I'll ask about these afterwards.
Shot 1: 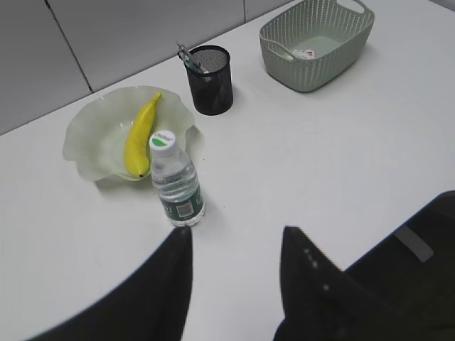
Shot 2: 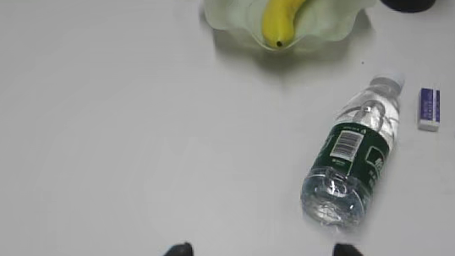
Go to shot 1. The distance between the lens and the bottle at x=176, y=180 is 0.42 m.
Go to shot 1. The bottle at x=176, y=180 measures 0.05 m across.
